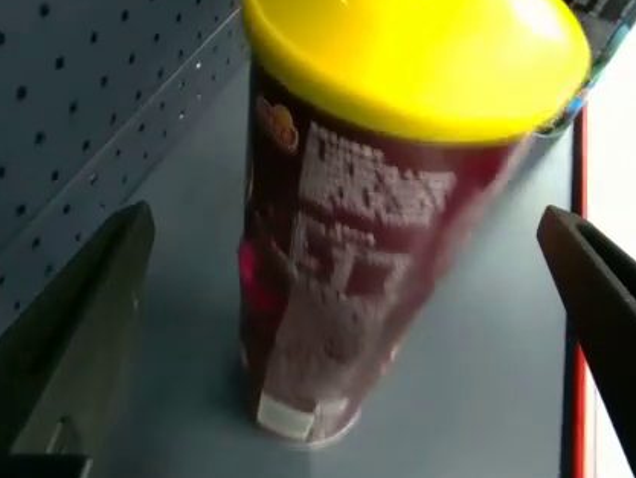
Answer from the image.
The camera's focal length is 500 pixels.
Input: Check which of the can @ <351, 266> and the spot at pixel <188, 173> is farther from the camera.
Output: The spot at pixel <188, 173>.
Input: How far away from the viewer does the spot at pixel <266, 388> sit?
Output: 19.6 centimetres.
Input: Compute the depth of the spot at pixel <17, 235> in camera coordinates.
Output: 25.0 centimetres.
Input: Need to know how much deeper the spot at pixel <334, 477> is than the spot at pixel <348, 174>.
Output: 13.9 centimetres.
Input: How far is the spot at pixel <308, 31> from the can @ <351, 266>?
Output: 5.6 centimetres.
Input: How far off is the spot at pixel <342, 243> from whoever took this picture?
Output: 11.4 centimetres.
